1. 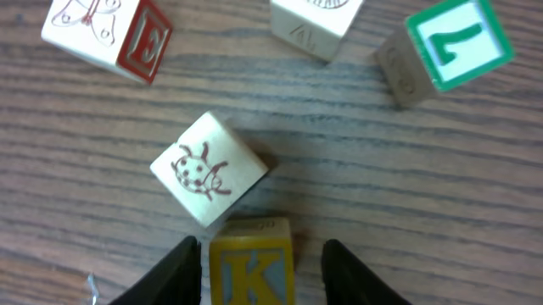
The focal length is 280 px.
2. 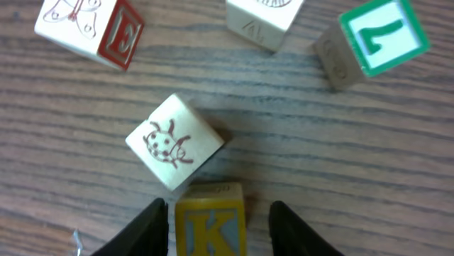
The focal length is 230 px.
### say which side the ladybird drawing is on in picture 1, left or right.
left

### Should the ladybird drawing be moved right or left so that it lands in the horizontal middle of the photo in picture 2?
right

